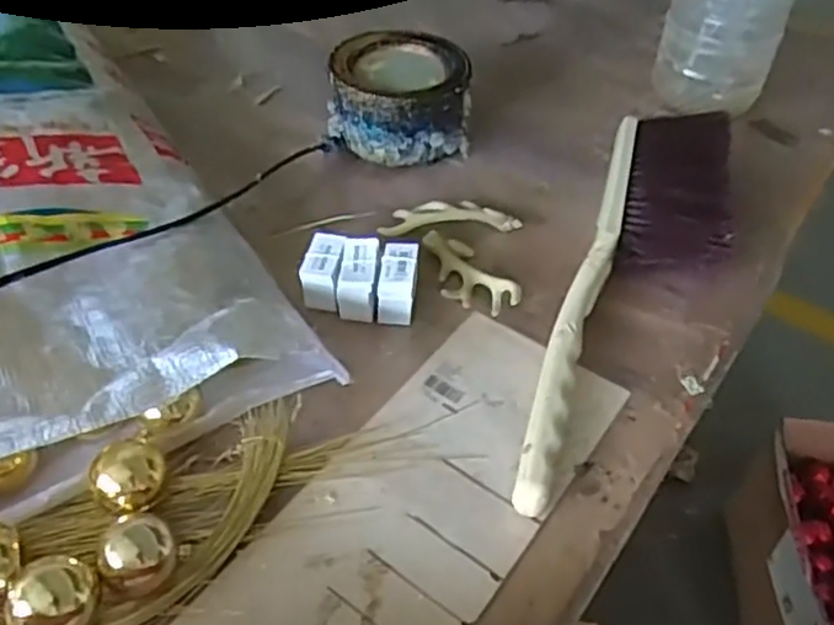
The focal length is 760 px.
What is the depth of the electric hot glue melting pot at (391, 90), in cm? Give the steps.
Edges: (328, 104), (470, 104)
Physical size ~ 11.8 cm
Size in pixels = 470 - 328 = 142 px
Distance = focal length * physical size / size in pixels = 760 * 11.8 / 142 = 63.2 cm
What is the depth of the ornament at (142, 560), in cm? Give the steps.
Edges: (137, 513), (137, 597)
Physical size ~ 4.0 cm
Size in pixels = 597 - 513 = 84 px
Distance = focal length * physical size / size in pixels = 760 * 4.0 / 84 = 36.2 cm
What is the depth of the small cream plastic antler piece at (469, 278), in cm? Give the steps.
Edges: (423, 236), (513, 306)
Physical size ~ 7.7 cm
Size in pixels = sqrt((513 - 423)**2 + (306 - 236)**2) = 114 px
Distance = focal length * physical size / size in pixels = 760 * 7.7 / 114 = 51.3 cm
